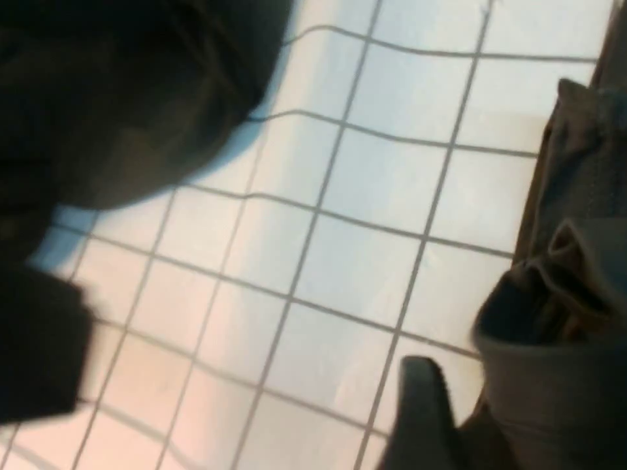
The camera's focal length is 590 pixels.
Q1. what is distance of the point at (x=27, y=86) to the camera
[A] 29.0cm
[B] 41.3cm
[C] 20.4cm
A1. A

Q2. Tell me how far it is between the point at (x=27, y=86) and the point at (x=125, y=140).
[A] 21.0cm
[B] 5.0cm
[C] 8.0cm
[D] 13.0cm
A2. B

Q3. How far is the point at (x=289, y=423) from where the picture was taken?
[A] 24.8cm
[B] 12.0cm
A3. A

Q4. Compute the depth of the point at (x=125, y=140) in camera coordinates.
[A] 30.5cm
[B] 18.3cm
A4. A

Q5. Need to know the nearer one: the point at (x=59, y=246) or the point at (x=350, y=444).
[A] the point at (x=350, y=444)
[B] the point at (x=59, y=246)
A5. A

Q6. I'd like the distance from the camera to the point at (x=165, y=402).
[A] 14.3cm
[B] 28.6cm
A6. B

